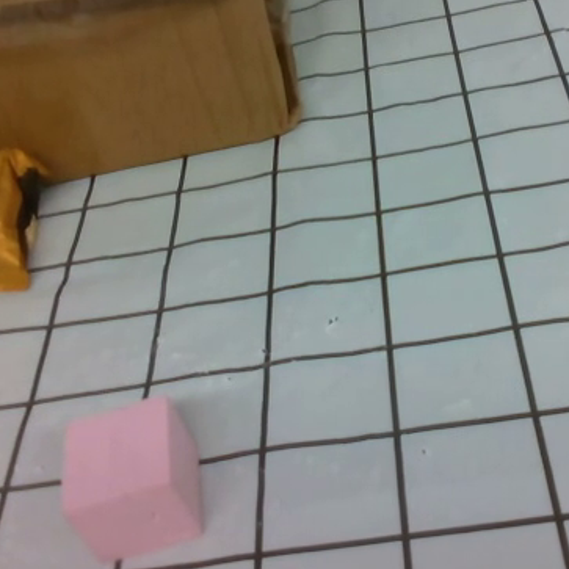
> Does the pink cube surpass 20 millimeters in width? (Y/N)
Y
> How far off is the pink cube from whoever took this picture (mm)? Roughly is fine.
Estimated at 321 millimeters.
